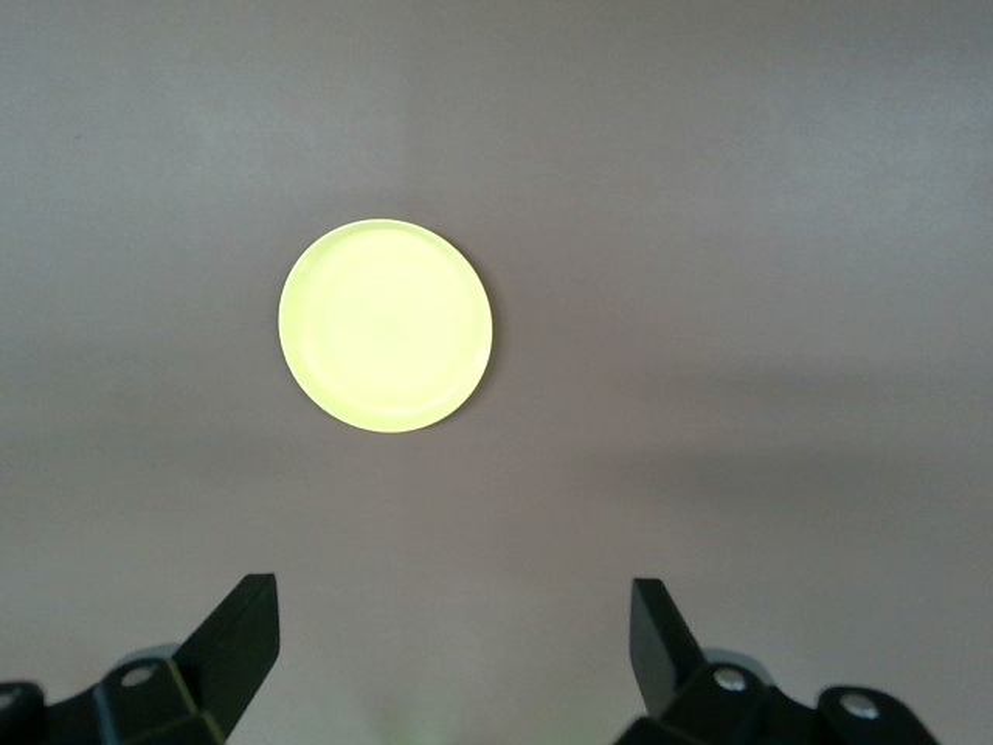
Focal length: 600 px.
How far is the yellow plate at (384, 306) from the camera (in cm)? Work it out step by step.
True size ~ 18.5 cm
Edge pixels: (385, 219), (385, 430)
Apparent size = 430 - 219 = 211 px
Depth = focal length * true size / apparent size = 600 * 18.5 / 211 = 52.6 cm
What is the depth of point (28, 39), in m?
0.492
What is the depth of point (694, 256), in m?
0.510
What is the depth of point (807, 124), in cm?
48.2
